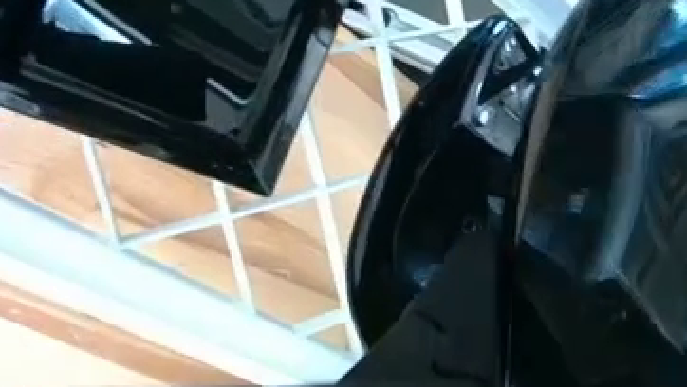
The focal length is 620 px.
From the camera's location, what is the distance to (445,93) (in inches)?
5.43

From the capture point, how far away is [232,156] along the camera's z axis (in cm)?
13.6

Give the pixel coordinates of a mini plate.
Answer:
(653, 169)

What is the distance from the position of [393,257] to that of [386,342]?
0.067 metres

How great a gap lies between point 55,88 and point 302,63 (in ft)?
0.155

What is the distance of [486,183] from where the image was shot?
133mm

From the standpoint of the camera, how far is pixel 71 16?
0.126m

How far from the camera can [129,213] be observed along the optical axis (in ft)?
0.943

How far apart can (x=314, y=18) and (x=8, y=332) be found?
21.4 centimetres

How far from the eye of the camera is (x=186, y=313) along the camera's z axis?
5.92 inches

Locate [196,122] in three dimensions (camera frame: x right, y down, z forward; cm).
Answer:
(-3.0, -1.5, 13.3)

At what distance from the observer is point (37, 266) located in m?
0.139

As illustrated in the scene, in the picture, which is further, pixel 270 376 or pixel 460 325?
pixel 270 376

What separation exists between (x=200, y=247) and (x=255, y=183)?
17.0 cm

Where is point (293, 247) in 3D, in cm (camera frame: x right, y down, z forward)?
(-2.3, 2.6, 31.4)

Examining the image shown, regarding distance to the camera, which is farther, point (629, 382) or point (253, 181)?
point (253, 181)

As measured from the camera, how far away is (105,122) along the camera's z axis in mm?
130
